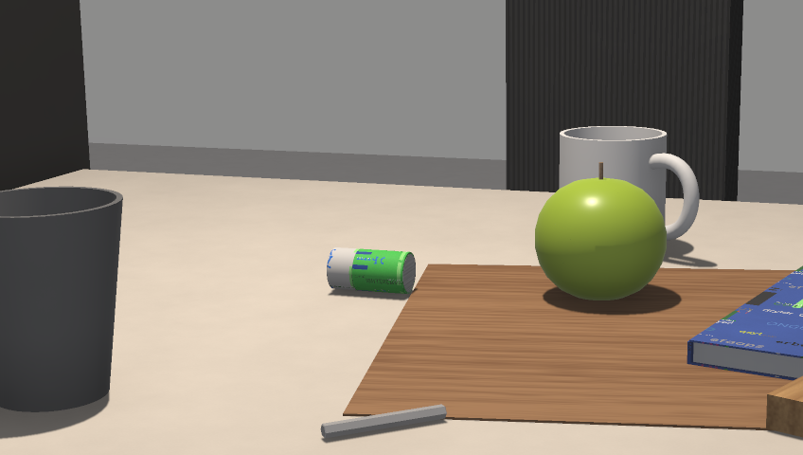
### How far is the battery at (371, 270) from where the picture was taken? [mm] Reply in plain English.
About 865 mm from the camera.

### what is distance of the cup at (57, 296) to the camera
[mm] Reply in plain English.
Roughly 655 mm from the viewpoint.

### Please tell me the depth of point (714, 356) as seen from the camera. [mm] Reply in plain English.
716 mm.

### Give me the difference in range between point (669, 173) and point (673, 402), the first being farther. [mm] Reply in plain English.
I'd say 1597 mm.

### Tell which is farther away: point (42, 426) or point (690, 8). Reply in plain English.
I think point (690, 8).

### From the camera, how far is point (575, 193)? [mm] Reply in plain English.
828 mm.

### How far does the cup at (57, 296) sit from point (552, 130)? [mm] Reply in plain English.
roughly 1721 mm

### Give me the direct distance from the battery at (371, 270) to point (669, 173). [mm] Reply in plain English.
Close to 1471 mm.

